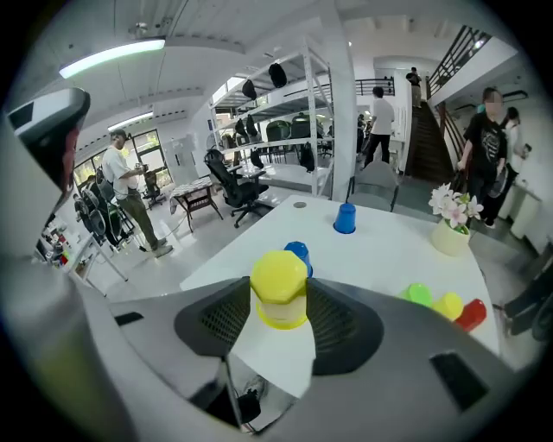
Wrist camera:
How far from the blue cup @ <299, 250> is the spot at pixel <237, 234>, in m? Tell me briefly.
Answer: About 1.63 meters apart.
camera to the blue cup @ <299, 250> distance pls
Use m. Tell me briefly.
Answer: Close to 0.25 meters.
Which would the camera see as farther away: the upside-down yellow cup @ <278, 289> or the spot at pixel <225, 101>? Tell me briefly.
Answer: The spot at pixel <225, 101> is more distant.
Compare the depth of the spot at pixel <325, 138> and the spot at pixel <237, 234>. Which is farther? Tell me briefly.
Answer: Looks like the spot at pixel <237, 234>.
